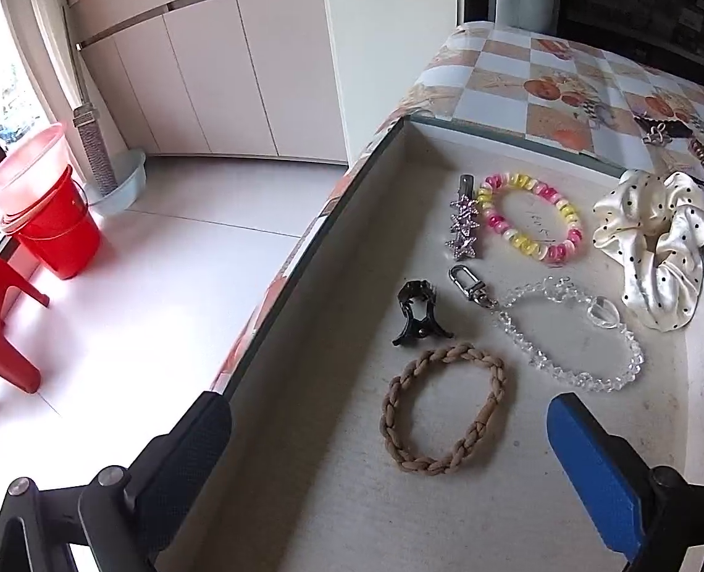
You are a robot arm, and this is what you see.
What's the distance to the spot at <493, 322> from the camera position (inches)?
6.9 inches
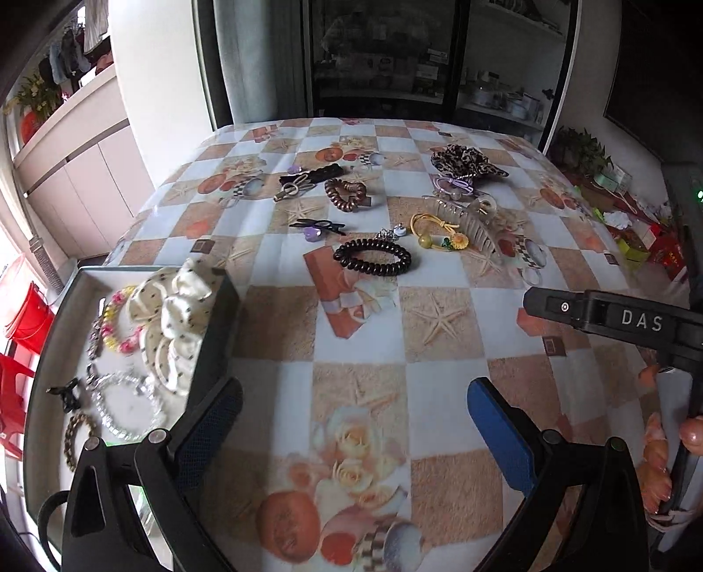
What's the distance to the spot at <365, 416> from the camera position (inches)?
6.5 inches
